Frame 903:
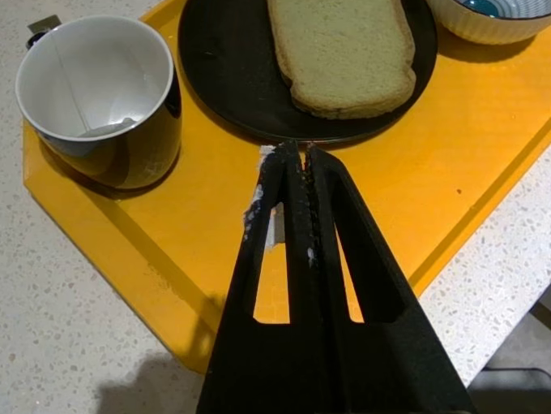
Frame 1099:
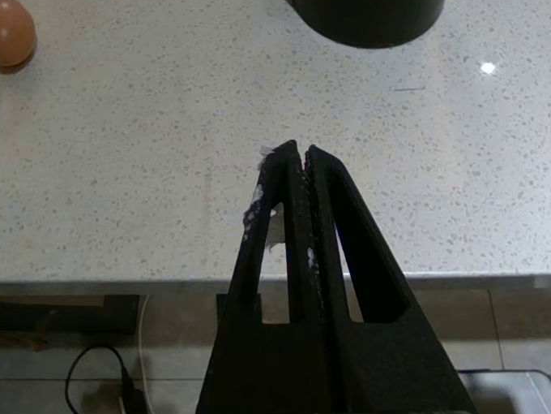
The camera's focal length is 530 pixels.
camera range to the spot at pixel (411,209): 37 centimetres
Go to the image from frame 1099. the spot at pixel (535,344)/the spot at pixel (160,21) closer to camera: The spot at pixel (160,21)
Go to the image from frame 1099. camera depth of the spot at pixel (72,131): 39 centimetres
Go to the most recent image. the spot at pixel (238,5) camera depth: 45 centimetres
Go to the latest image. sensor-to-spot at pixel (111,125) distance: 40 centimetres
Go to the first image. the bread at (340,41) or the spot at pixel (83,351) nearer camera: The spot at pixel (83,351)
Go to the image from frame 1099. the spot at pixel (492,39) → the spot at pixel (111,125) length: 32 centimetres
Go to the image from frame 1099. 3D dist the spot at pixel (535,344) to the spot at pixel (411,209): 97 centimetres
